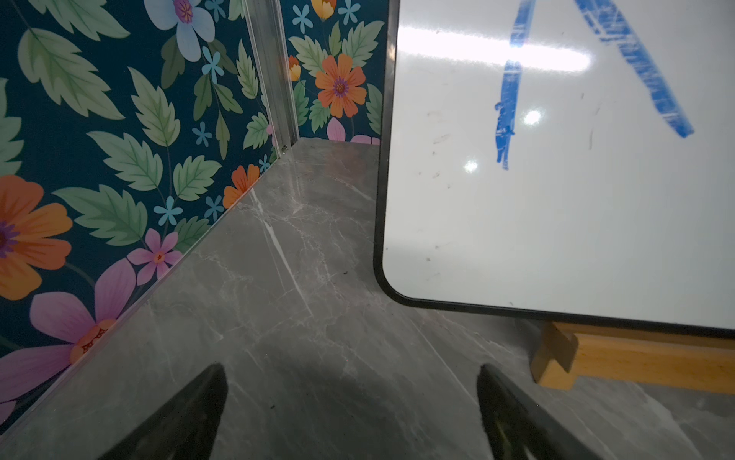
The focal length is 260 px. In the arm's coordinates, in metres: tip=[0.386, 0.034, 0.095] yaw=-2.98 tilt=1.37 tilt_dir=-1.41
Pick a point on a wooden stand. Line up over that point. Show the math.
Wooden stand: at (636, 362)
Spot straight below the gripper: (358, 448)
Gap right in the picture ≈ 0.133 m
Gap up in the picture ≈ 0.016 m
Picture right, in the arm's axes = (cos(yaw), sin(yaw)) = (cos(-2.98), sin(-2.98)) = (-0.987, -0.161)
Picture up, in the arm's axes = (-sin(yaw), cos(yaw)) = (0.161, -0.987)
Move = gap right · picture right + gap up · picture up = 0.133 · (-0.987, -0.161) + 0.016 · (0.161, -0.987) = (-0.129, -0.037) m
Goal = tip + move = (0.386, 0.034) + (-0.129, -0.037) = (0.257, -0.003) m
Distance to move = √((-0.129)² + (-0.037)²) = 0.134 m
Lined up before moving (within 0.02 m)? 0.134 ≥ 0.02, so no
